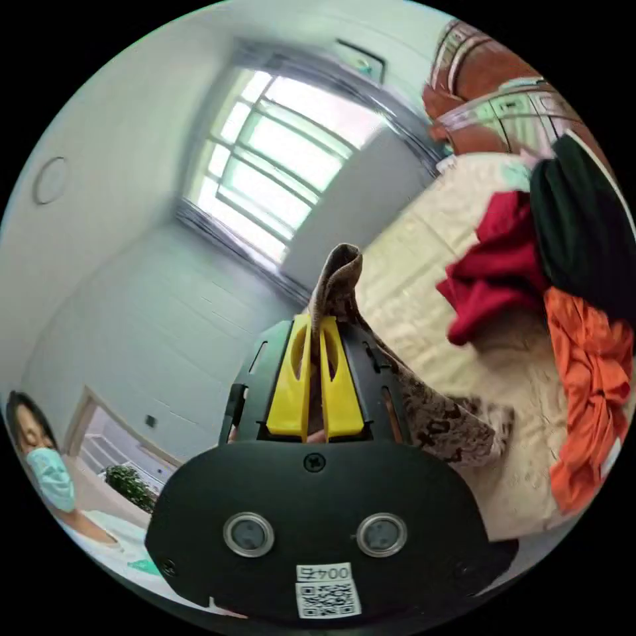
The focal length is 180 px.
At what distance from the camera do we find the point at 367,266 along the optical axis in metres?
1.626

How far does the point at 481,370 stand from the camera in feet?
1.330

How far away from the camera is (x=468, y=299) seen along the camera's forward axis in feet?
1.645

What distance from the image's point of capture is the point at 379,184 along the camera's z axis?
1.854 meters

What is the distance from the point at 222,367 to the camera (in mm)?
2315

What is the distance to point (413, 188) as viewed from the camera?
5.732ft

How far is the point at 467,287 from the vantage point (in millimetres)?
527

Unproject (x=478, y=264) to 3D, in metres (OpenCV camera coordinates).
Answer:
(0.498, -0.184, 0.426)

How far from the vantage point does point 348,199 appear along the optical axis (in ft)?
6.882

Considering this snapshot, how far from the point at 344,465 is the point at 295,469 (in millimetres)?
14

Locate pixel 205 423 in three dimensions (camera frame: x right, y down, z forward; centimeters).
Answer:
(-140.8, 124.4, 183.5)

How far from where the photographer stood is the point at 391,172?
1.712 metres

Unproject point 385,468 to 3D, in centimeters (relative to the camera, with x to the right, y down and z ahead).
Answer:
(2.0, 4.3, 4.3)

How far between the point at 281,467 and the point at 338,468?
0.054ft
